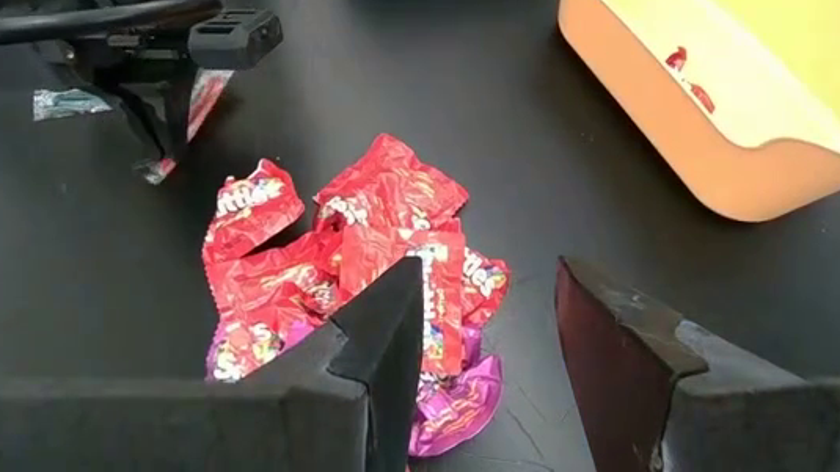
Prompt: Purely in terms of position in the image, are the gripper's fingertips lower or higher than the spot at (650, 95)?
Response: lower

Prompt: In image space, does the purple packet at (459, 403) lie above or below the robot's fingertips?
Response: below

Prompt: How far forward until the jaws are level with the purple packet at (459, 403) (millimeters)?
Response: 117

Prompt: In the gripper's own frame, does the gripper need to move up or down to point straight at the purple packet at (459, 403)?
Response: down

